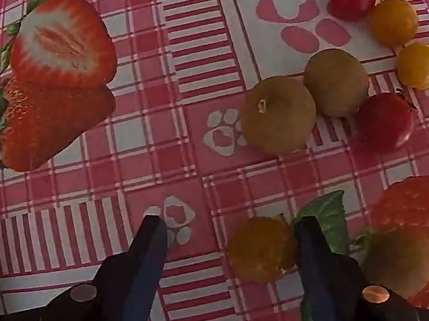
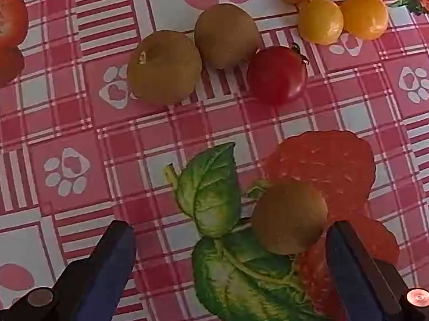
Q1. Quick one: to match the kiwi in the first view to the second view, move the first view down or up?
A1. Down

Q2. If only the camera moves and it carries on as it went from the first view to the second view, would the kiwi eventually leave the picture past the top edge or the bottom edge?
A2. The bottom edge

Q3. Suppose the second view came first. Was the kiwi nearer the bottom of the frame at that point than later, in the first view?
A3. Yes

